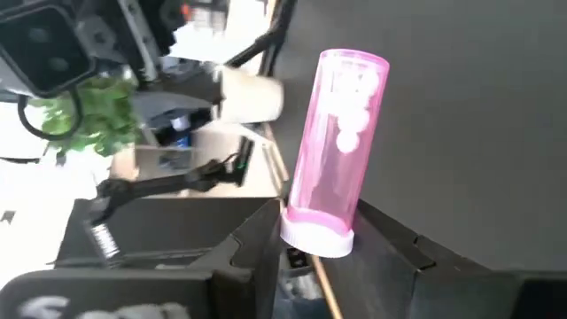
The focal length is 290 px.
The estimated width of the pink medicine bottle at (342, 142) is 2.2 centimetres.
